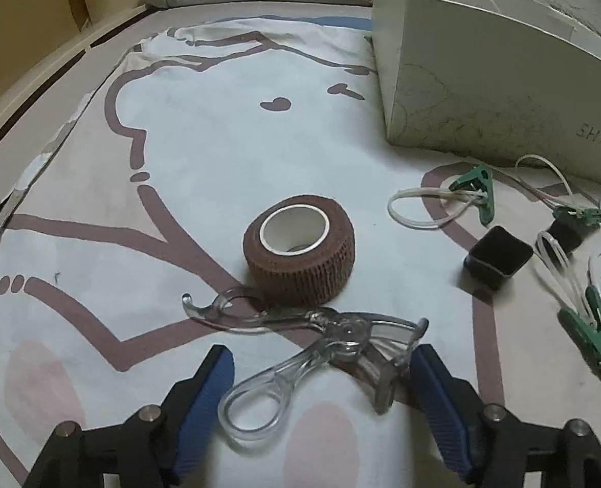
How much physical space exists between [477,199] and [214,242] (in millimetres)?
150

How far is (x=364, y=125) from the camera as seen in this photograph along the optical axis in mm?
220

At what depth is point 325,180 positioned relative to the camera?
181mm

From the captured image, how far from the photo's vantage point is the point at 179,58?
0.908 ft

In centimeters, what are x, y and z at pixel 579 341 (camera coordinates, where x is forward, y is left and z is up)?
(10.8, -14.4, -4.7)

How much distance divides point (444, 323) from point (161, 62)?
33.7cm

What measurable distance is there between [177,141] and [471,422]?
0.741ft

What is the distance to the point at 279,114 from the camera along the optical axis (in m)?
0.230

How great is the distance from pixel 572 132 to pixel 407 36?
146mm

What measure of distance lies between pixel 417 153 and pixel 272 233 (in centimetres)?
13.0

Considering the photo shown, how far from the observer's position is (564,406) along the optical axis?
91mm

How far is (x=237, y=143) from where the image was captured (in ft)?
0.667

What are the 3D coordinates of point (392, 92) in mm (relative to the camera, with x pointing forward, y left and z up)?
(186, -59, 102)

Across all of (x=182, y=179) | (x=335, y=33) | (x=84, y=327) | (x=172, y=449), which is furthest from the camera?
(x=335, y=33)

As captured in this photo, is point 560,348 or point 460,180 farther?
point 460,180

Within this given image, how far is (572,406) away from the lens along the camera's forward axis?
0.090 m

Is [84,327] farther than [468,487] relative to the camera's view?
Yes

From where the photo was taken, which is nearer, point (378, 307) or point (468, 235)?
point (378, 307)

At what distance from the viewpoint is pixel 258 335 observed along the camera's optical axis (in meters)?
0.124

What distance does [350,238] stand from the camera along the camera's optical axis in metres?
0.125

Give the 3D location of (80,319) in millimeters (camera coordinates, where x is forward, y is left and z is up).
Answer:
(119, 105, -33)

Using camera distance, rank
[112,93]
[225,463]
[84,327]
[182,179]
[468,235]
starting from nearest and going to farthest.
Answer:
[225,463], [84,327], [468,235], [182,179], [112,93]
